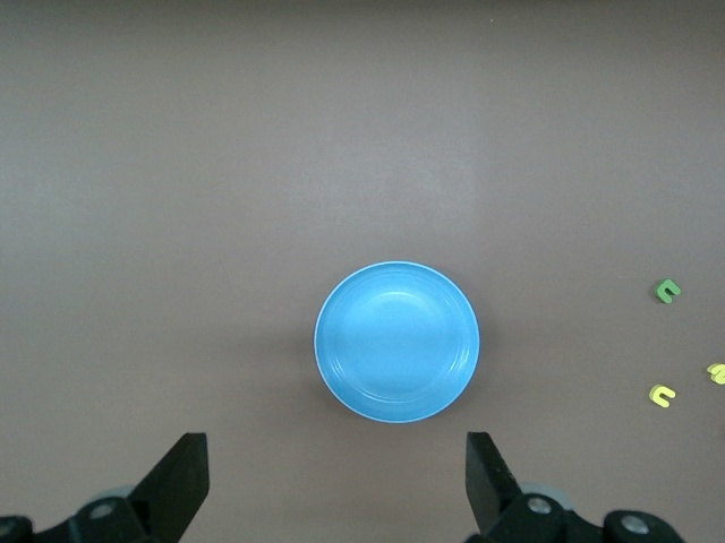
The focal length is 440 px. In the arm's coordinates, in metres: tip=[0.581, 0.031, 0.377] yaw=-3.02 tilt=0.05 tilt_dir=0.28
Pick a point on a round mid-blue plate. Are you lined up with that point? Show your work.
Round mid-blue plate: at (397, 333)
Going straight down, the gripper lands at: (372, 297)
Error right in the image ≈ 0.029 m
Error up in the image ≈ -0.044 m
Image right, in the arm's axes = (cos(yaw), sin(yaw)) = (cos(-3.02), sin(-3.02)) = (-0.993, -0.121)
Image up, in the arm's axes = (-sin(yaw), cos(yaw)) = (0.121, -0.993)
Move = error right · image right + error up · image up = 0.029 · (-0.993, -0.121) + (-0.044) · (0.121, -0.993) = (-0.034, 0.040) m
Target = tip + move = (0.581, 0.031) + (-0.034, 0.040) = (0.547, 0.071) m
Length of the move = √((-0.034)² + 0.040²) = 0.052 m
Lined up (within 0.02 m)? 0.052 ≥ 0.02, so no
